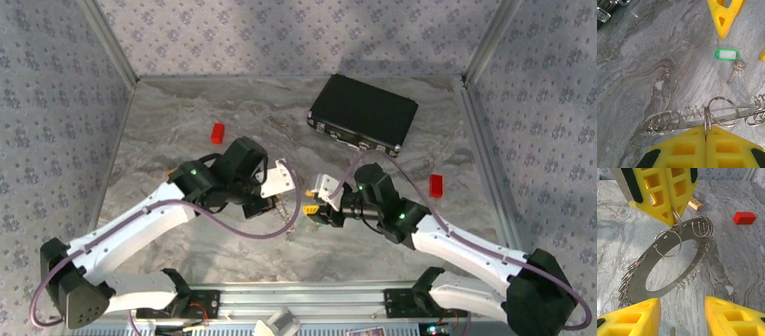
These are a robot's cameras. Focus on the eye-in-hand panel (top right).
With depth held fixed, what translation aligns the gripper with the case near (597, 5)?
[A] right: 22.3 centimeters and up: 8.2 centimeters
[B] right: 22.3 centimeters and down: 8.2 centimeters
[C] left: 22.3 centimeters and up: 8.2 centimeters
[D] left: 22.3 centimeters and down: 8.2 centimeters
[C] left: 22.3 centimeters and up: 8.2 centimeters
How far do I need to slide sideways to line up with the key near (732, 75)?
[A] left: 5.3 centimeters
[B] right: 5.3 centimeters
[B] right: 5.3 centimeters
Robot self-check: advance 40 centimeters in gripper direction; still short of the case near (597, 5)?
[A] No
[B] Yes
[A] No
Going 36 centimeters along the direction the fingers point: short of the key near (732, 75) still?
[A] No
[B] Yes
[A] No
